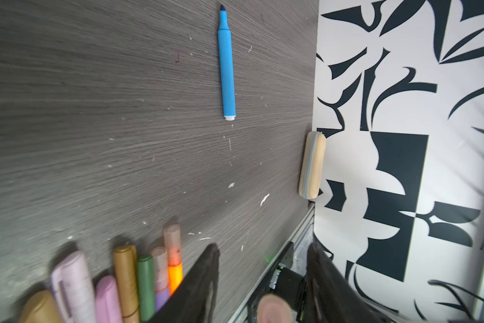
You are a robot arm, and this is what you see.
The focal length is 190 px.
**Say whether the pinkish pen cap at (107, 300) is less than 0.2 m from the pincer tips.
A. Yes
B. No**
A.

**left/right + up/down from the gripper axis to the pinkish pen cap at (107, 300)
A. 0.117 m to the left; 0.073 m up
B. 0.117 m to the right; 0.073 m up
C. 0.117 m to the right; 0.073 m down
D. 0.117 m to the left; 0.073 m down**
D.

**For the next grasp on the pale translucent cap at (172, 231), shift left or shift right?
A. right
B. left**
B.

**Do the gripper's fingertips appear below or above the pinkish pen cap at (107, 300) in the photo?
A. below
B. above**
B.

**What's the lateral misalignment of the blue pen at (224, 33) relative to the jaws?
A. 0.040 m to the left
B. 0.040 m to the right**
A.

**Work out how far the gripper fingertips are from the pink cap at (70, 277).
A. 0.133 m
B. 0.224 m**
A.

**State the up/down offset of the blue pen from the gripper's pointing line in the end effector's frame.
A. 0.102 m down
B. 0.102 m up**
B.

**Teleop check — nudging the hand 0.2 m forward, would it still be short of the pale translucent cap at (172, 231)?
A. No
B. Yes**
A.

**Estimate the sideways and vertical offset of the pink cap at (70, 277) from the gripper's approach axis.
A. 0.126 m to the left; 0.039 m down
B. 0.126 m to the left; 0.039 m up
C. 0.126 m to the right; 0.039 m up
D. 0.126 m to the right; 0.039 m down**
A.

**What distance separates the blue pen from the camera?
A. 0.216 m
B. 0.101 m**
A.

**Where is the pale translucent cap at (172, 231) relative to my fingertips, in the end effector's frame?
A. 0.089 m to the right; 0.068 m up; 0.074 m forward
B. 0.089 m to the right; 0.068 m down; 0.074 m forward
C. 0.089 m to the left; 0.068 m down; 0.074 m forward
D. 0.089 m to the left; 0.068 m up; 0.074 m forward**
C.

